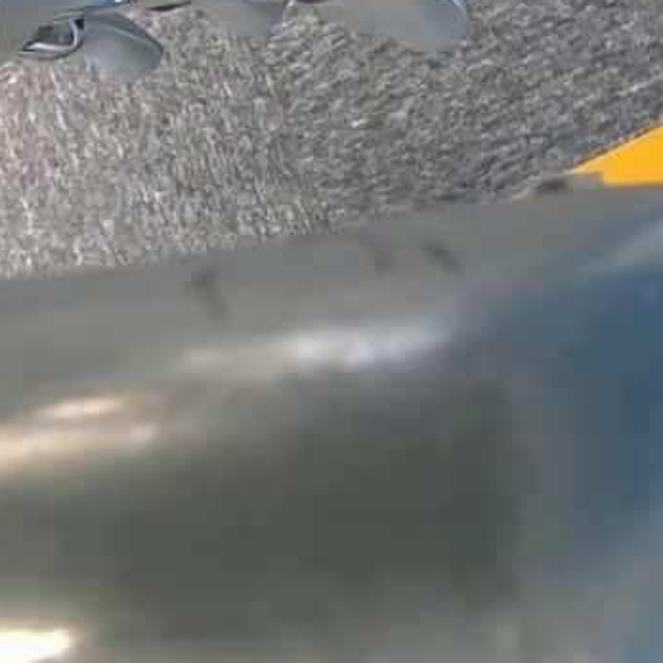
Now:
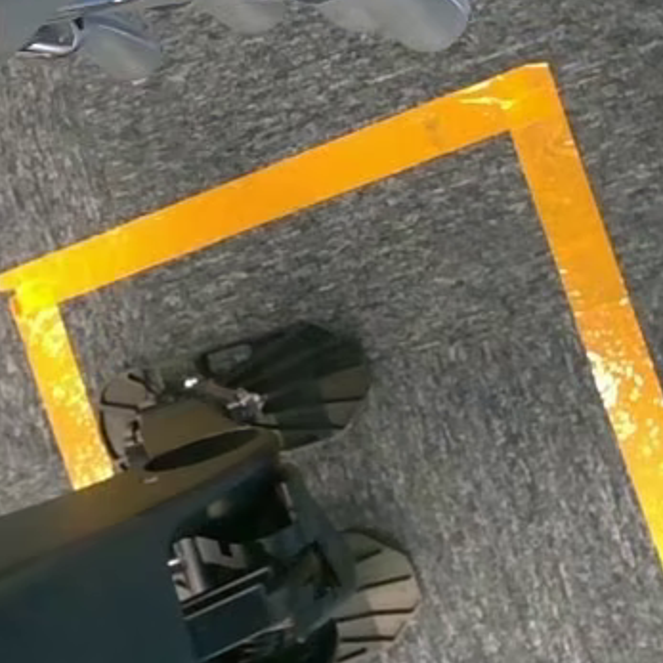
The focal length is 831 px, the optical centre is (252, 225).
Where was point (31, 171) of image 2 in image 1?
[253, 226]
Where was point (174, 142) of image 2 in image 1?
[402, 183]
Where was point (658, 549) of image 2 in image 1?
out of view
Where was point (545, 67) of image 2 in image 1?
out of view
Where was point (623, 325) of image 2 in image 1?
out of view
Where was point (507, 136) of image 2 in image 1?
out of view
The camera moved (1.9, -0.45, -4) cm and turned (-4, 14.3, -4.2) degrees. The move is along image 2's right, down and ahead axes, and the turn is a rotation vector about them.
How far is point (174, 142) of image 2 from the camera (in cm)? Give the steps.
In image 1: (402, 183)
Lens distortion: small
Corrected for the turn = (402, 183) rotated by (4, -14.3, 4.2) degrees = (198, 129)
Disparity in x = 198 − 174 = 24 px
Pixels from centre = 198 − 252 = -54 px
Depth = (focal length × move right − pixels from centre × move ahead) ÷ disparity = (831 × 1.9 − (-54) × (-4)) ÷ 24 = (1578.9 − 216) ÷ 24 = 1362.9 ÷ 24 = 56.8 cm
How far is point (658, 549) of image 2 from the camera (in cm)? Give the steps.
In image 1: out of view, so can't triangulate
Estimated depth ≈ 53.1 cm
